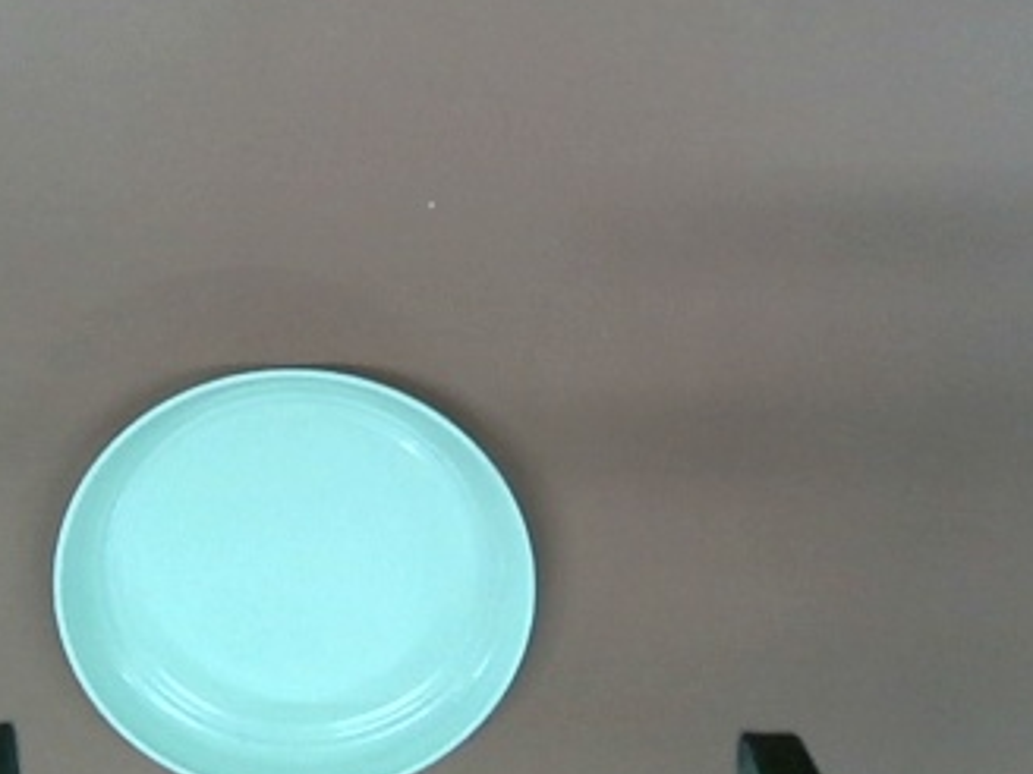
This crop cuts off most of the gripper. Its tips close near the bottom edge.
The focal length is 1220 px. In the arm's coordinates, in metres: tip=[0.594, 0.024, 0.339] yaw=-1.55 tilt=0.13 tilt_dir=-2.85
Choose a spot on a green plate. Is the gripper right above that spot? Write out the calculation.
Green plate: at (294, 583)
Going straight down, the gripper lands at: (403, 264)
Offset right in the image: about -0.051 m
Offset up in the image: about -0.139 m
Image right, in the arm's axes = (cos(yaw), sin(yaw)) = (cos(-1.55), sin(-1.55)) = (0.021, -1.000)
Image up, in the arm's axes = (-sin(yaw), cos(yaw)) = (1.000, 0.021)
Move = offset right * image right + offset up * image up = -0.051 * (0.021, -1.000) + (-0.139) * (1.000, 0.021) = (-0.140, 0.048) m
Target = tip + move = (0.594, 0.024) + (-0.140, 0.048) = (0.454, 0.072) m
Length of the move = sqrt((-0.140)^2 + 0.048^2) = 0.148 m
Lined up (within 0.02 m)? 0.148 >= 0.02, so no
